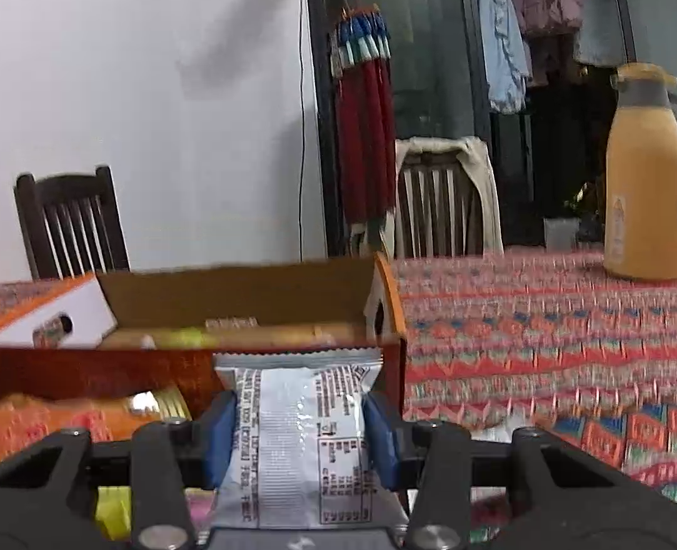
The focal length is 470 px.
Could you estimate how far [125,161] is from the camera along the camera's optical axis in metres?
1.42

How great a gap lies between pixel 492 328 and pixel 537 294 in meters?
0.14

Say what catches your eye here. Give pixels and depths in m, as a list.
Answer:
- silver snack packet (300,440): 0.118 m

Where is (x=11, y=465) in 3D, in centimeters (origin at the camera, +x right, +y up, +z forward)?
(-5.9, -3.5, 6.4)

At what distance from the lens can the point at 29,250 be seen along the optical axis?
921 millimetres

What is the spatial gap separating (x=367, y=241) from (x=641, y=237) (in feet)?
3.86

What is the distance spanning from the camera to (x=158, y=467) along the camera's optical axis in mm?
71

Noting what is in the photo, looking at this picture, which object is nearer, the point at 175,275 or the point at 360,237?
the point at 175,275

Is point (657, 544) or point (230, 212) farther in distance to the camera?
point (230, 212)

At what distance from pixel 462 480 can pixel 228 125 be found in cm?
206.3

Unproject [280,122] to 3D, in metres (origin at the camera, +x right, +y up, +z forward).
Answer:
(-0.248, 0.671, 1.962)

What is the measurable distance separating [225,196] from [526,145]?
2431mm

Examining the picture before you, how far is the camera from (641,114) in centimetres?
53.4

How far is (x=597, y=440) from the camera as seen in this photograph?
0.25 meters

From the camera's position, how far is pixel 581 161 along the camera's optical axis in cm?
341.0

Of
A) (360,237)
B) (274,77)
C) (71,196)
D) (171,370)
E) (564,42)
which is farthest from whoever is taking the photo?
(564,42)

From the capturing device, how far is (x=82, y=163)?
116.7 centimetres

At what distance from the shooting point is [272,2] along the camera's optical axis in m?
1.84
